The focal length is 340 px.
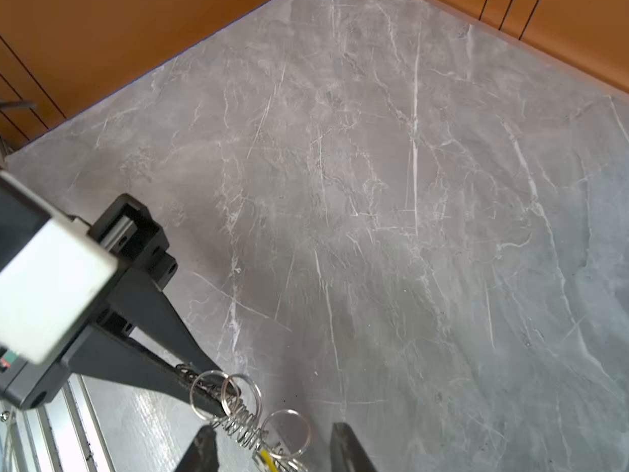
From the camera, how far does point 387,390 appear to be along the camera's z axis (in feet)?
1.063

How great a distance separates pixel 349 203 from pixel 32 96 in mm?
549

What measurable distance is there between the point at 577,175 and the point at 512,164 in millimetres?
67

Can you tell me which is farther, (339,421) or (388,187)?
(388,187)

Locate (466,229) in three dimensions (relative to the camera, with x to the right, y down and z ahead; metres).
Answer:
(0.164, -0.006, 0.401)

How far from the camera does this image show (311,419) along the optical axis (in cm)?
31.2

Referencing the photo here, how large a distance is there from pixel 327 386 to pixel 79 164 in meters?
0.456

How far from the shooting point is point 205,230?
1.351ft

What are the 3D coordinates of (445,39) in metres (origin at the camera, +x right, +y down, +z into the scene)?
(0.197, -0.282, 0.559)

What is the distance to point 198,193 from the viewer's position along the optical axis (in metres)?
0.439

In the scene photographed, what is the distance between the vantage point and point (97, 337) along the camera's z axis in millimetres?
136

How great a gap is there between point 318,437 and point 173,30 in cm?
65.8

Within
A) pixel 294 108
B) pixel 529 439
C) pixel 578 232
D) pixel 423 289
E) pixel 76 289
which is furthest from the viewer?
pixel 294 108

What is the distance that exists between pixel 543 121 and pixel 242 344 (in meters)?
0.451

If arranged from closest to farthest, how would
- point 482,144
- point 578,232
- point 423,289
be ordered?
point 423,289
point 578,232
point 482,144

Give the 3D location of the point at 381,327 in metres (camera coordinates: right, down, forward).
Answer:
(0.065, 0.086, 0.352)

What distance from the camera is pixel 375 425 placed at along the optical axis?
311 mm

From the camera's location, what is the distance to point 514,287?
369mm

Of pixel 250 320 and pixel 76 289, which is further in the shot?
pixel 250 320

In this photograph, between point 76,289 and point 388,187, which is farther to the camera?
point 388,187

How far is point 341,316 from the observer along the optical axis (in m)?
0.358

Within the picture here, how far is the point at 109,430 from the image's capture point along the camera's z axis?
12.13 inches

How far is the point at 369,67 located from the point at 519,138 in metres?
0.226
